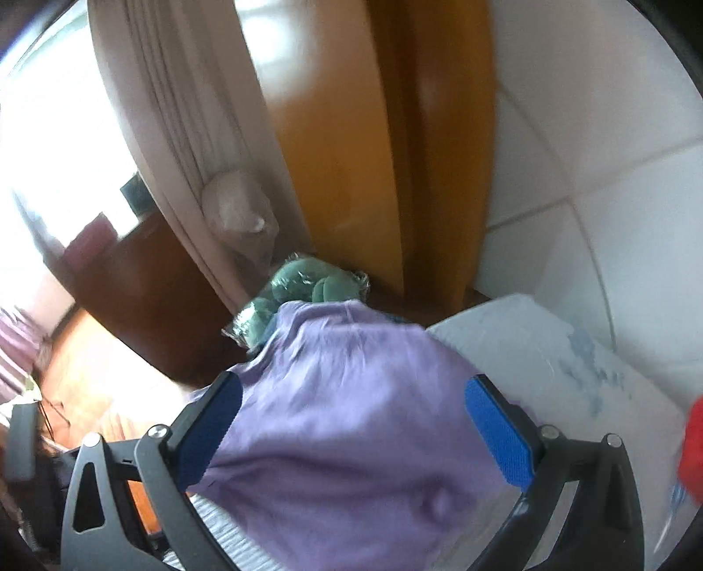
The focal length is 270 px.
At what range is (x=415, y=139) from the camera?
34.5cm

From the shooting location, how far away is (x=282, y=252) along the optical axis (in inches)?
45.82

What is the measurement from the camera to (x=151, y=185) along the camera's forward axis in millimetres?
693

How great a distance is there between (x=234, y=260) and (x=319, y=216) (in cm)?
56.9

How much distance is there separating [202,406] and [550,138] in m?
0.471

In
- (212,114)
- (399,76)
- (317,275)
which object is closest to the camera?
(399,76)

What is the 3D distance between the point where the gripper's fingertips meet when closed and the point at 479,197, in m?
0.337

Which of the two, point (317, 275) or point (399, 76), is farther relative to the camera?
point (317, 275)

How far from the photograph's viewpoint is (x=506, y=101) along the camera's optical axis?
27.2 cm

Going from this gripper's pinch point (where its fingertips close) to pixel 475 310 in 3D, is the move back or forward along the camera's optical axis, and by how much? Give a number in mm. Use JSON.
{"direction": "forward", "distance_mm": 231}

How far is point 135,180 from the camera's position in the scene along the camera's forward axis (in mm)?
753

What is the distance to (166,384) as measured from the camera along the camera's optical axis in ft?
3.568

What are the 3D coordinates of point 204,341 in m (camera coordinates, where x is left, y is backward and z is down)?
(0.757, -1.242, 0.222)

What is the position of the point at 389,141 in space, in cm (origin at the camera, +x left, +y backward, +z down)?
(-5.2, -33.0, -21.8)

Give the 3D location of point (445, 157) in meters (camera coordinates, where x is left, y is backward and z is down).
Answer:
(-0.135, -0.333, -0.201)

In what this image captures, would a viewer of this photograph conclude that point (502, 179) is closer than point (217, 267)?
Yes

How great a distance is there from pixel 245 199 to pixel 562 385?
961mm

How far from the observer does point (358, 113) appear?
1.060ft

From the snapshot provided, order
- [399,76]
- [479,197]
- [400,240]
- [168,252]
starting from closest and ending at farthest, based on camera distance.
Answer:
[399,76], [479,197], [400,240], [168,252]

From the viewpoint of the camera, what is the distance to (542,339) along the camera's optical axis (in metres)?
0.303

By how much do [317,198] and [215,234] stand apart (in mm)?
521

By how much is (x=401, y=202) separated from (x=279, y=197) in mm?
728

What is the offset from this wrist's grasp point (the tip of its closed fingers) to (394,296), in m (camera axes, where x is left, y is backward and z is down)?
(-0.096, -0.472, -0.041)

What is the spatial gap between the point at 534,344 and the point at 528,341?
0.034ft

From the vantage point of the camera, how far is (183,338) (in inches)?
45.57

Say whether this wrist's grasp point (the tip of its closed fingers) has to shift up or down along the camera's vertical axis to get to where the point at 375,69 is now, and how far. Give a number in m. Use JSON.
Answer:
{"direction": "up", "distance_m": 0.326}

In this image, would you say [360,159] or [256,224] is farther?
[256,224]
